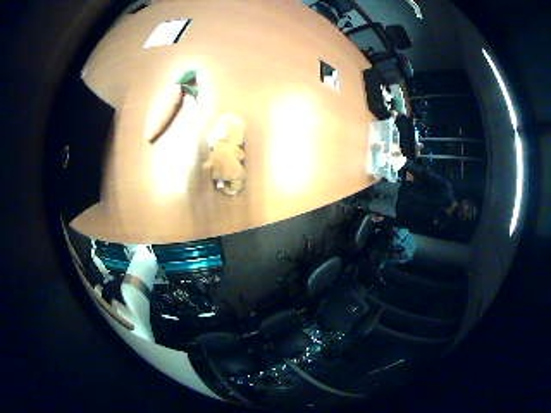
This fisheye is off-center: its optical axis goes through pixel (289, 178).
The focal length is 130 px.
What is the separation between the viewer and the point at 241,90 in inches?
13.65

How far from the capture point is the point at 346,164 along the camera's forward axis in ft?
2.316

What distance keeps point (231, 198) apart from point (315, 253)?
6.234ft

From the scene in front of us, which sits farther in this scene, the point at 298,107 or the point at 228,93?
the point at 298,107

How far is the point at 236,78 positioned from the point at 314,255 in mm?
2159

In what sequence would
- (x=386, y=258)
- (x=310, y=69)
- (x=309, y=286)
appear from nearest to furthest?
(x=310, y=69), (x=309, y=286), (x=386, y=258)

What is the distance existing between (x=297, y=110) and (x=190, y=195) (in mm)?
469

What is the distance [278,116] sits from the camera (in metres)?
0.431

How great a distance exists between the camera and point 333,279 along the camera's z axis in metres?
1.233

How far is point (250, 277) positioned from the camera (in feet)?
3.922

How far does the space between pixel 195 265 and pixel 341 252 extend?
8.065 feet

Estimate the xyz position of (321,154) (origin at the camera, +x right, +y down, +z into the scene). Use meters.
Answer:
(0.133, -0.102, 0.571)

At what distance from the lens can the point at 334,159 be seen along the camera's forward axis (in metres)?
0.635

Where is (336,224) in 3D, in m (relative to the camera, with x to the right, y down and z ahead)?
(0.754, 0.810, 2.021)

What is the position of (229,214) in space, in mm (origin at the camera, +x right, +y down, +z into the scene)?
(-190, 116, 363)

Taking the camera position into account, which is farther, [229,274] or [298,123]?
[229,274]

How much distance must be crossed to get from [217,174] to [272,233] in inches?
48.54

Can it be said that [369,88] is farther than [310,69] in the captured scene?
Yes

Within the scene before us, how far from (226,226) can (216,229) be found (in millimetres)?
34

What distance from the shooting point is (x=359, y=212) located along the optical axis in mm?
2298

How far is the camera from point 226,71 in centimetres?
30.6

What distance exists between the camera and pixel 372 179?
3.209 feet

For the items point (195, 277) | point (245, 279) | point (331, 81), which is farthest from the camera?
point (245, 279)
